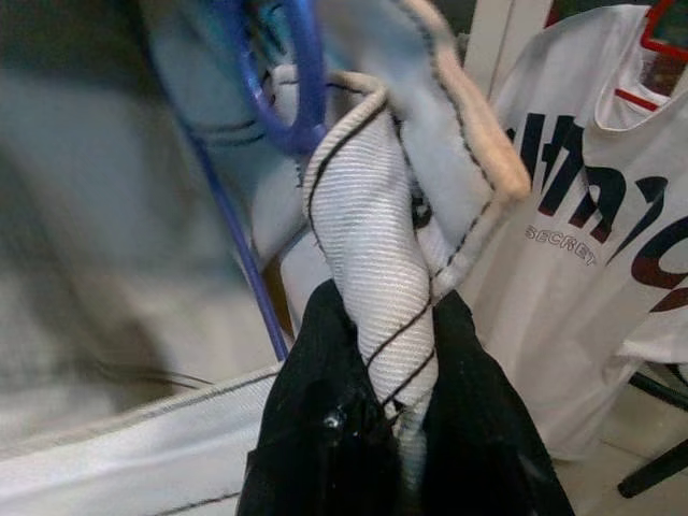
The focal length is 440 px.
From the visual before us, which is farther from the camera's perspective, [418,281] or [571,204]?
[571,204]

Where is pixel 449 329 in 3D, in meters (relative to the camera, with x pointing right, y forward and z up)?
(0.017, 0.068, -0.012)

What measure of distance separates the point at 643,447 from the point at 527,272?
61.2 cm

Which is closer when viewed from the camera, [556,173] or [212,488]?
[212,488]

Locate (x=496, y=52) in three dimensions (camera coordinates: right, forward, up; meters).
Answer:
(0.282, 0.796, 0.373)

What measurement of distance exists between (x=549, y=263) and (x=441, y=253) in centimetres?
55.0

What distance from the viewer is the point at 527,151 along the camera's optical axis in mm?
530

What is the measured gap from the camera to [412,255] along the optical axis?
0.063 meters

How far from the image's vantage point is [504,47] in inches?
30.94

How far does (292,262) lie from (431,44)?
0.072 m

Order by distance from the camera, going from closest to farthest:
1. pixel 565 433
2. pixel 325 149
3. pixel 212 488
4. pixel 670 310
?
1. pixel 325 149
2. pixel 212 488
3. pixel 670 310
4. pixel 565 433

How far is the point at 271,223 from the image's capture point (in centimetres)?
12.2

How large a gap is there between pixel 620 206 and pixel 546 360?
0.231m

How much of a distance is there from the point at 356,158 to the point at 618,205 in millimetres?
494

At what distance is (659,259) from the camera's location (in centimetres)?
42.9

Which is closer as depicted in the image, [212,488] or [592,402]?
[212,488]

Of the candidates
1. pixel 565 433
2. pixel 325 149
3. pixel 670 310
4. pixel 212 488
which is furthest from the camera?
pixel 565 433

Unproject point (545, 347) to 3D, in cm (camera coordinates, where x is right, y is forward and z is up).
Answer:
(27.0, 57.8, -12.5)

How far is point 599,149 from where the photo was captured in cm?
45.2

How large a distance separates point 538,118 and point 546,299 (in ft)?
0.753

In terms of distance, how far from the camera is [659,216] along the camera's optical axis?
422mm

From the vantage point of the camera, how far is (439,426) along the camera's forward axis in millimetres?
59

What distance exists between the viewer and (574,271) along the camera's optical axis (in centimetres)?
52.5
